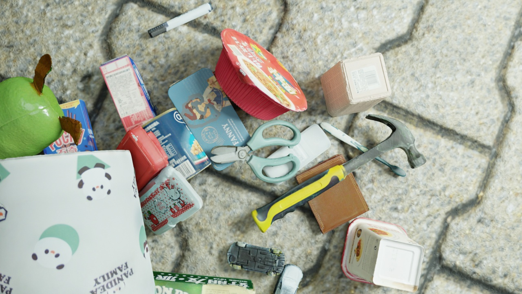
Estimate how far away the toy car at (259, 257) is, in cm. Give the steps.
Opposite edges: (227, 253), (284, 264)
Real size ~ 10.7 cm
Apparent size = sqrt((284 - 227)**2 + (264 - 253)**2) = 58 px
Focal length ~ 370 px
Depth = focal length * real size / apparent size = 370 * 10.7 / 58 = 68.3 cm
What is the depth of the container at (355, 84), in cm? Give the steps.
Opposite edges: (323, 92), (388, 77)
Real size ~ 12.1 cm
Apparent size = sqrt((388 - 323)**2 + (92 - 77)**2) = 67 px
Depth = focal length * real size / apparent size = 370 * 12.1 / 67 = 66.8 cm
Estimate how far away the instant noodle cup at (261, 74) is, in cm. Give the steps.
Opposite edges: (223, 29), (303, 111)
Real size ~ 19.7 cm
Apparent size = sqrt((303 - 223)**2 + (111 - 29)**2) = 115 px
Depth = focal length * real size / apparent size = 370 * 19.7 / 115 = 63.4 cm
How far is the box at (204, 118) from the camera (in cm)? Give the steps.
Opposite edges: (195, 71), (240, 146)
Real size ~ 15.4 cm
Apparent size = sqrt((240 - 195)**2 + (146 - 71)**2) = 87 px
Depth = focal length * real size / apparent size = 370 * 15.4 / 87 = 65.5 cm
